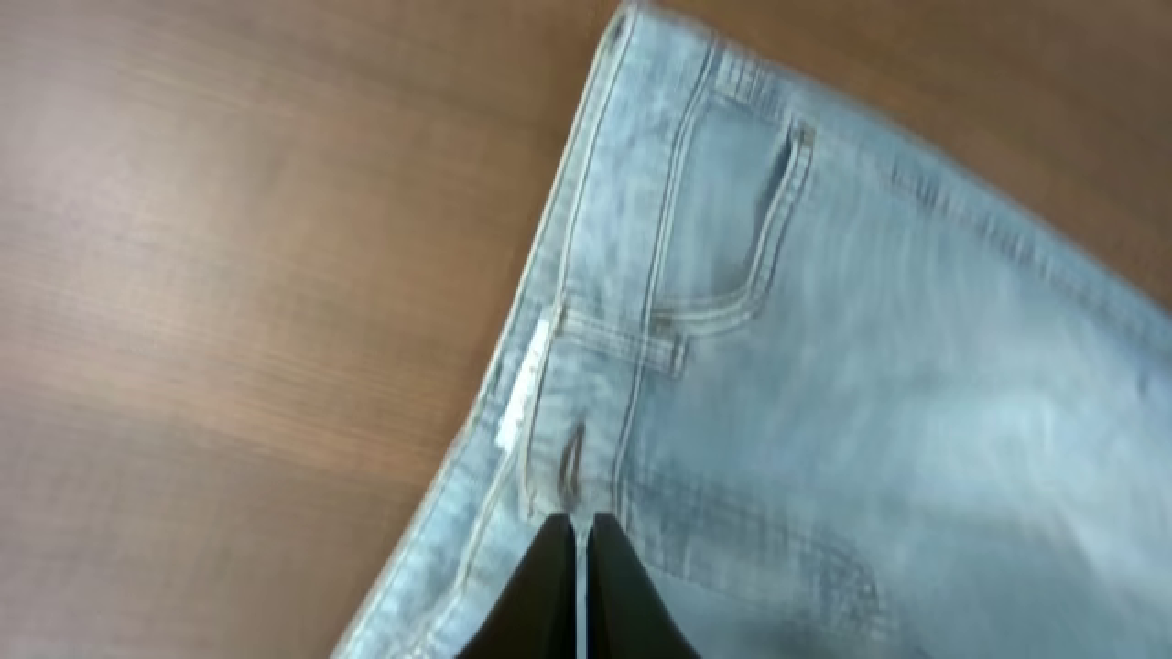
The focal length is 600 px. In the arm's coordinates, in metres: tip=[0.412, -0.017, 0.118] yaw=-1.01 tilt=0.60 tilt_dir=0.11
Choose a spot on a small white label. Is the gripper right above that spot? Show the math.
Small white label: pixel (510, 423)
Going straight down, the gripper lands at: (483, 448)
Error right in the image ≈ 0.009 m
Error up in the image ≈ 0.009 m
Image right, in the arm's axes = (cos(yaw), sin(yaw)) = (cos(-1.01), sin(-1.01)) = (0.532, -0.847)
Image up, in the arm's axes = (-sin(yaw), cos(yaw)) = (0.847, 0.532)
Move = error right × image right + error up × image up = 0.009 × (0.532, -0.847) + 0.009 × (0.847, 0.532) = (0.012, -0.003) m
New position = tip + move = (0.412, -0.017) + (0.012, -0.003) = (0.424, -0.020) m
Length of the move = √(0.012² + (-0.003)²) = 0.012 m
Lined up (within 0.02 m)? 0.012 < 0.02, so yes
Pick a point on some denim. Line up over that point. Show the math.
Denim: pixel (828, 374)
Going straight down, the gripper lands at: (483, 448)
Error right in the image ≈ 0.149 m
Error up in the image ≈ 0.029 m
Image right, in the arm's axes = (cos(yaw), sin(yaw)) = (cos(-1.01), sin(-1.01)) = (0.532, -0.847)
Image up, in the arm's axes = (-sin(yaw), cos(yaw)) = (0.847, 0.532)
Move = error right × image right + error up × image up = 0.149 × (0.532, -0.847) + 0.029 × (0.847, 0.532) = (0.104, -0.111) m
New position = tip + move = (0.412, -0.017) + (0.104, -0.111) = (0.516, -0.128) m
Length of the move = √(0.104² + (-0.111)²) = 0.152 m
Lined up before moving (within 0.02 m)? 0.152 ≥ 0.02, so no
